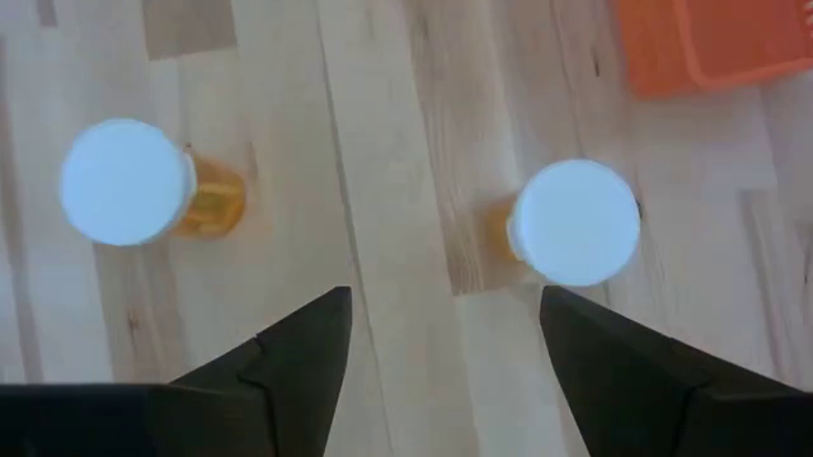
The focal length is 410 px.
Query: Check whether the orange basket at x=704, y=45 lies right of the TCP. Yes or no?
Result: yes
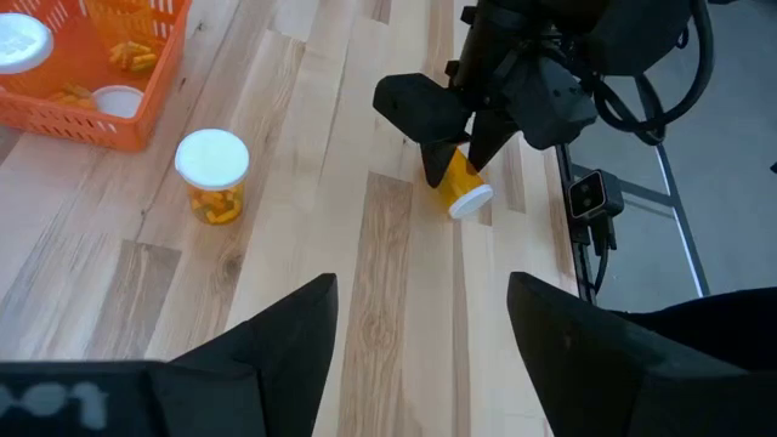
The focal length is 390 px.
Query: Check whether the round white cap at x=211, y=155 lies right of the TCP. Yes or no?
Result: no
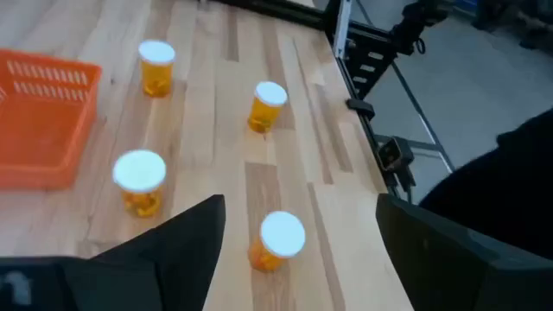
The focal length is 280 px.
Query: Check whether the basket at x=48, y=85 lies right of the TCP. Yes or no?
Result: no
